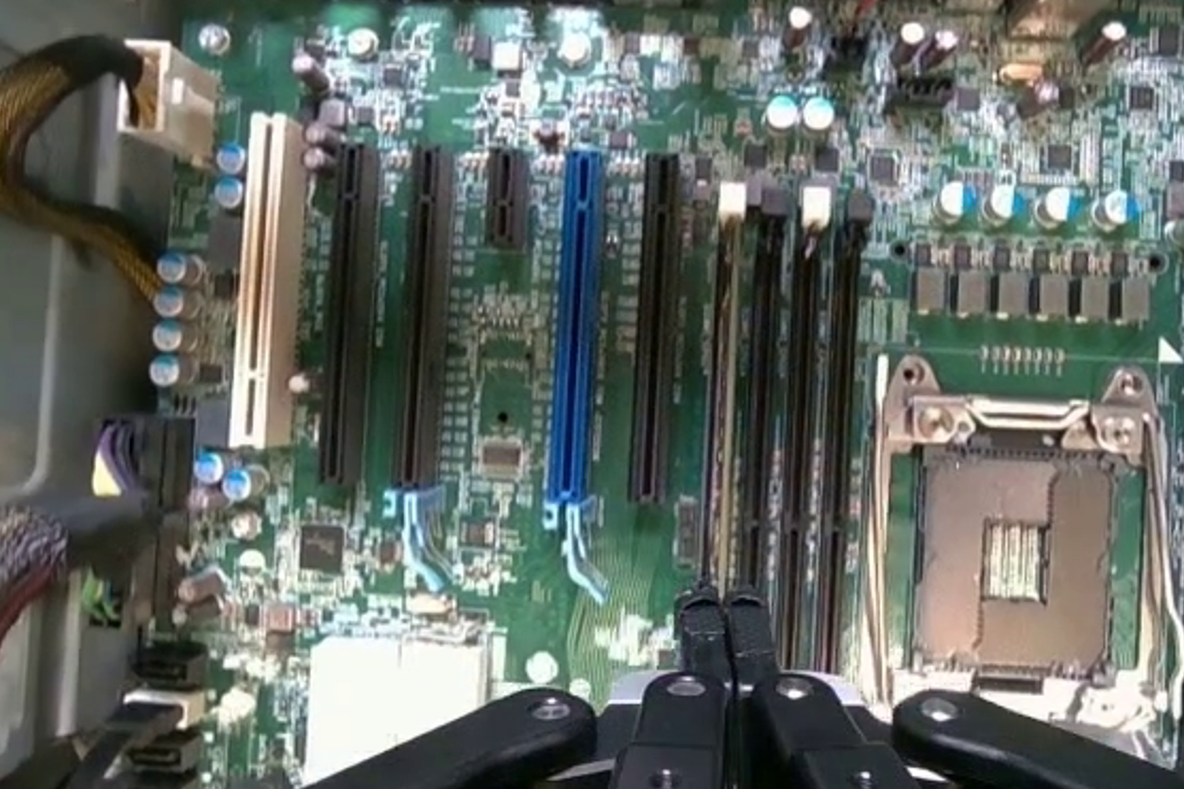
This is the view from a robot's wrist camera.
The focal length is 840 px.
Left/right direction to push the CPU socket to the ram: left.
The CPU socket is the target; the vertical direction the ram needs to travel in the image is down.
